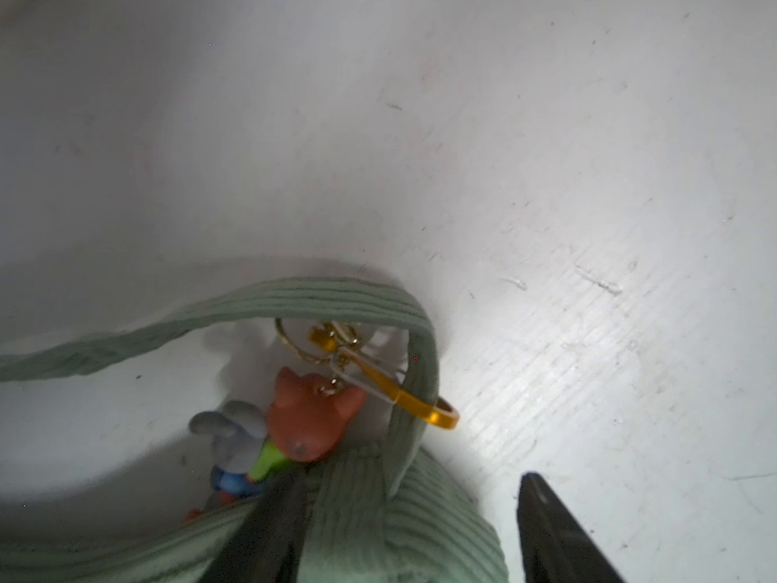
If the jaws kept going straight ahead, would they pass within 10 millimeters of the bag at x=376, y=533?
No
